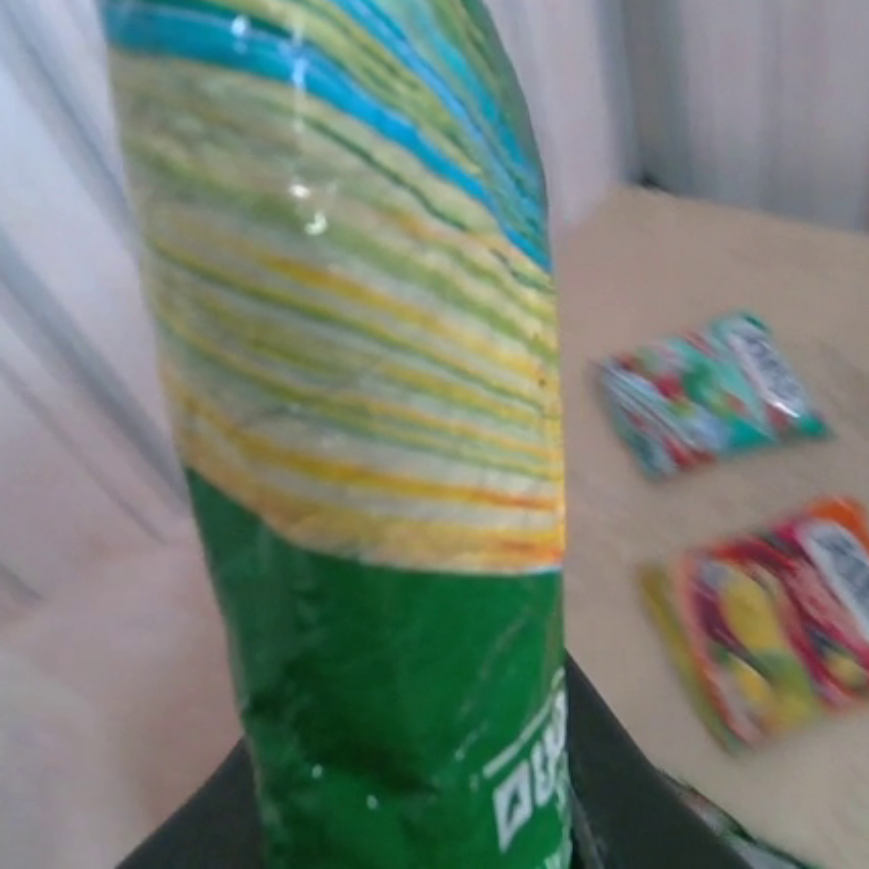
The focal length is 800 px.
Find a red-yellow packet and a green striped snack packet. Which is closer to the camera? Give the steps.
Red-yellow packet: at (798, 620), depth ≈ 50.1 cm
Green striped snack packet: at (332, 156), depth ≈ 6.4 cm
Comparison: 6.4 < 50.1
Closer: green striped snack packet
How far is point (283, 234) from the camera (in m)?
0.063
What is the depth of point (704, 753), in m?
0.489
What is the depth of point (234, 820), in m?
0.069
